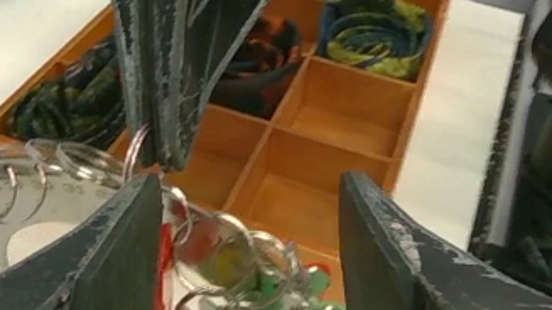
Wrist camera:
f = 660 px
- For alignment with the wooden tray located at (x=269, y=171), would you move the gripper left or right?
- right
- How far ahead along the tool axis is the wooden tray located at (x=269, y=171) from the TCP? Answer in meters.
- 0.174 meters
